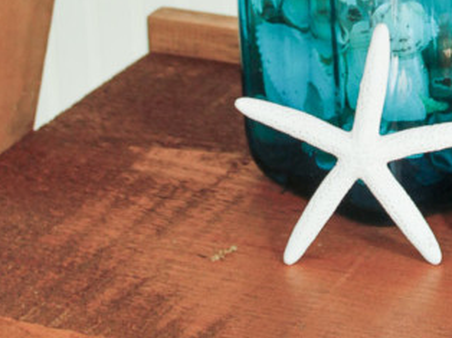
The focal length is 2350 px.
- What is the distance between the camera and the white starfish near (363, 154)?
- About 131.3 cm.
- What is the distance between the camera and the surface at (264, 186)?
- About 140.1 cm.
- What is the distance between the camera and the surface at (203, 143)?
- About 145.8 cm.
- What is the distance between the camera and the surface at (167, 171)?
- About 141.9 cm.
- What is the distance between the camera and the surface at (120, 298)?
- About 127.6 cm.
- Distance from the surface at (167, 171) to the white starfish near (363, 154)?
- About 16.5 cm.
